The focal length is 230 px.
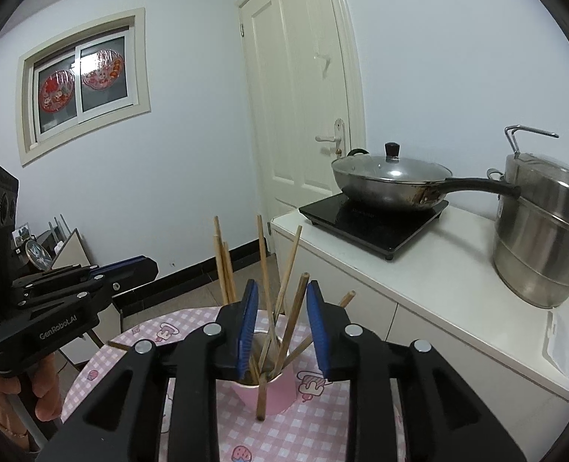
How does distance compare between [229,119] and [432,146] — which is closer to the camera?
[432,146]

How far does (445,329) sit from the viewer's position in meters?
0.263

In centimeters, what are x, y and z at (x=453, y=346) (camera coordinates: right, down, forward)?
(26.4, 18.0, 25.3)

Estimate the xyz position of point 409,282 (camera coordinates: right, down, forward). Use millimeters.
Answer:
(218, 90, 354)

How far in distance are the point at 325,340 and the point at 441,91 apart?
0.785 meters

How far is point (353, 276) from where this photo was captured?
419 millimetres

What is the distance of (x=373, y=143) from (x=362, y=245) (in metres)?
0.526

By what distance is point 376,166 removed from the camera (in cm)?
54.2

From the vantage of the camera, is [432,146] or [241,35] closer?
[432,146]

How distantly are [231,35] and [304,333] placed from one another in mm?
1856

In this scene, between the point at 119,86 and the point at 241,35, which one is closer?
the point at 119,86

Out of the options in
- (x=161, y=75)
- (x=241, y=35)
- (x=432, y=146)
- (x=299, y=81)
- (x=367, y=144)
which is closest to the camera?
(x=432, y=146)

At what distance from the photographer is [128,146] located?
1.147 meters

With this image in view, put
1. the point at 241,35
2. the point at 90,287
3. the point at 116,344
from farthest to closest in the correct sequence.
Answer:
1. the point at 241,35
2. the point at 116,344
3. the point at 90,287

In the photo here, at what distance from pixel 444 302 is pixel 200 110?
1.613m

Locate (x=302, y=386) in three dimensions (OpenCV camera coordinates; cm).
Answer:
(2.7, 22.5, 27.8)

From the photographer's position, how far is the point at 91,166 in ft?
3.397

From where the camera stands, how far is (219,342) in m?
0.070

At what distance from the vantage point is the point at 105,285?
105 millimetres

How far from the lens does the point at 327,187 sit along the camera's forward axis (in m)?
1.126

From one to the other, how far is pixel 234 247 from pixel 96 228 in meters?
1.099

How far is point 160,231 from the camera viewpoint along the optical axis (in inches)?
57.14

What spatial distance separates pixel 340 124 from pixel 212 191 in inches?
40.80
